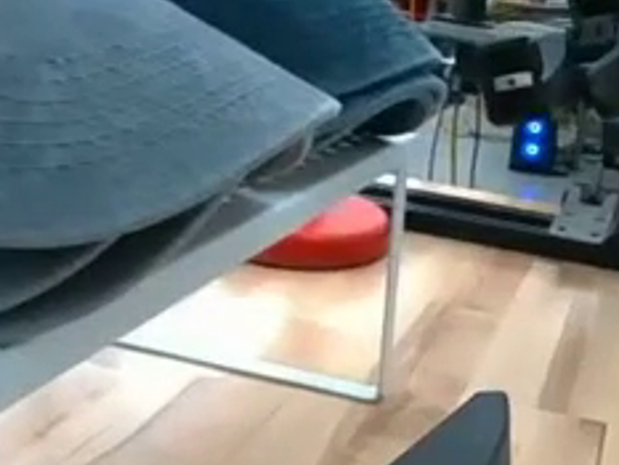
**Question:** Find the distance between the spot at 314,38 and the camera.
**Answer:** I'd say 329 millimeters.

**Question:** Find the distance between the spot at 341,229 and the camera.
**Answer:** I'd say 649 millimeters.

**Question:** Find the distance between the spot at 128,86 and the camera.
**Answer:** I'd say 200 millimeters.

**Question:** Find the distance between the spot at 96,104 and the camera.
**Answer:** I'd say 194 millimeters.

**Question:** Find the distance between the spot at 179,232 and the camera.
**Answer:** I'd say 201 millimeters.

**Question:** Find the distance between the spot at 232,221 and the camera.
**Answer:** I'd say 284 millimeters.

